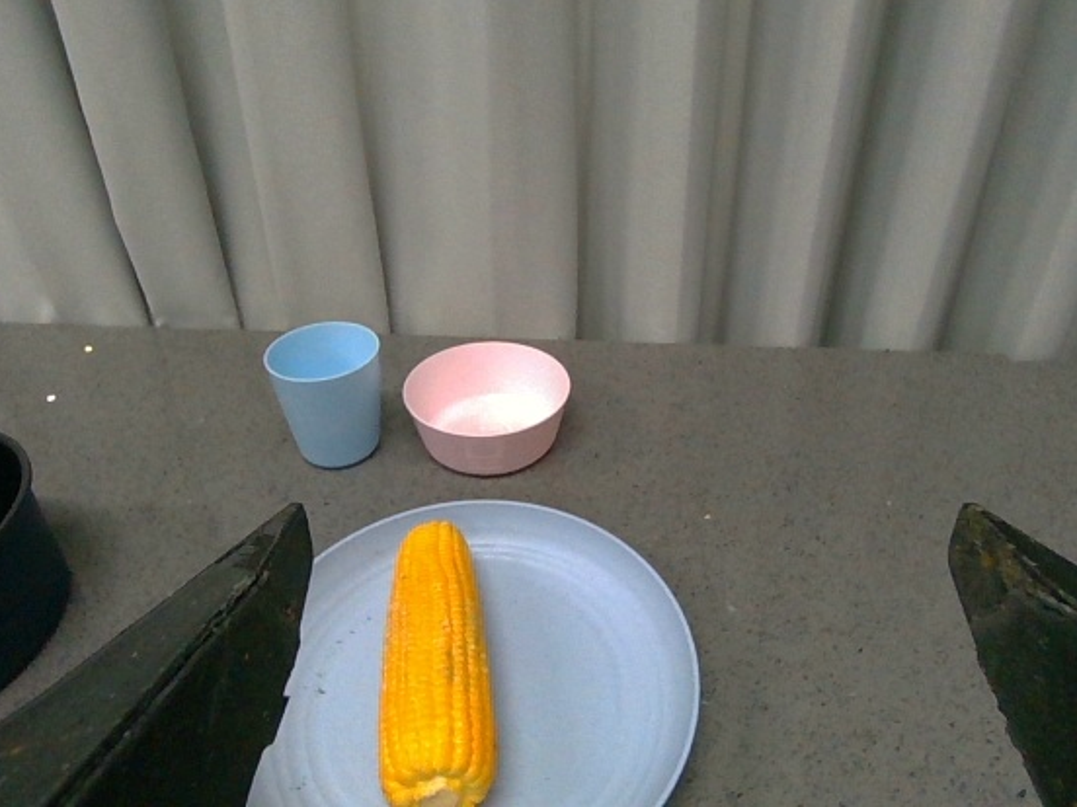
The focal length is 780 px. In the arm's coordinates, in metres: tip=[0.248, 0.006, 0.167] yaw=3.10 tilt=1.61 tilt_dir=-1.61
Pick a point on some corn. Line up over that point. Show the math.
Corn: pixel (439, 739)
Going straight down, the gripper lands: below the image
Gap right in the image ≈ -0.061 m
Gap up in the image ≈ 0.131 m
Image right, in the arm's axes = (cos(yaw), sin(yaw)) = (cos(3.10), sin(3.10)) = (-0.999, 0.042)
Image up, in the arm's axes = (-sin(yaw), cos(yaw)) = (-0.042, -0.999)
Move = gap right × image right + gap up × image up = -0.061 × (-0.999, 0.042) + 0.131 × (-0.042, -0.999) = (0.055, -0.133) m
New position = tip + move = (0.248, 0.006) + (0.055, -0.133) = (0.303, -0.127) m
Length of the move = √(0.055² + (-0.133)²) = 0.144 m
Lined up already (within 0.02 m)? 0.144 ≥ 0.02, so no
